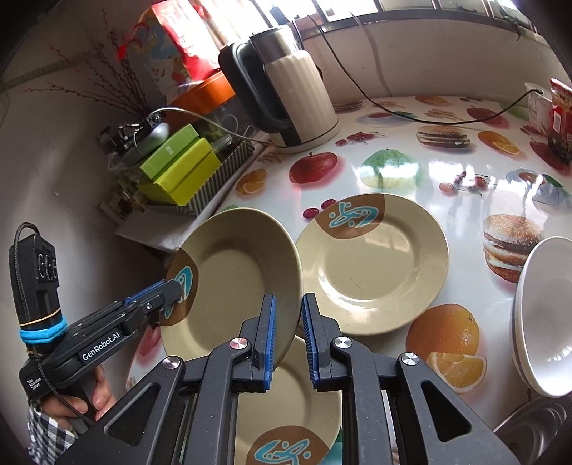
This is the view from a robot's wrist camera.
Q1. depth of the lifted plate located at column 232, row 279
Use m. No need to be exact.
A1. 0.16 metres

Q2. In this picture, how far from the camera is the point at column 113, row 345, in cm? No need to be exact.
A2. 9 centimetres

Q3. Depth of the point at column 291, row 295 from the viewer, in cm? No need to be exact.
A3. 12 centimetres

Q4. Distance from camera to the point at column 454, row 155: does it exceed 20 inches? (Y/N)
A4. N

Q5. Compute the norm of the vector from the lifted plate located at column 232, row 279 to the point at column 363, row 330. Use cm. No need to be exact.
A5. 11 centimetres

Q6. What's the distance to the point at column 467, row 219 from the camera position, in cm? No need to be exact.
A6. 17 centimetres

